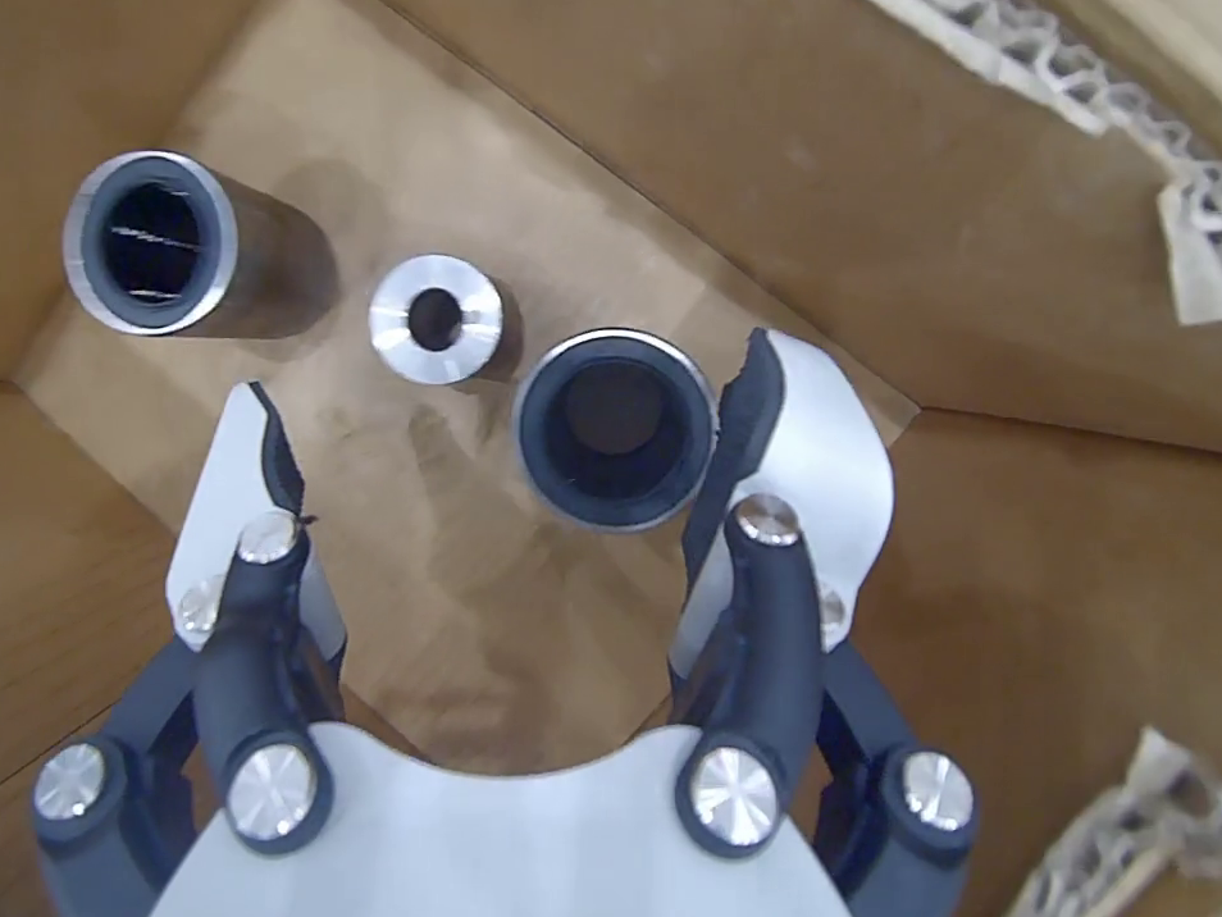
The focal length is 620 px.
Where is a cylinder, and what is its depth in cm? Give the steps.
Pixel: (639, 469)
Edge pixels: (614, 329), (614, 530)
Size in pixels = 530 - 329 = 201 px
True size: about 4.9 cm
Depth = focal length * true size / size in pixels = 620 * 4.9 / 201 = 15.1 cm
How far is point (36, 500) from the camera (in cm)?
21.0
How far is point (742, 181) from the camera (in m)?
0.15
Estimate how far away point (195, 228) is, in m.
0.18
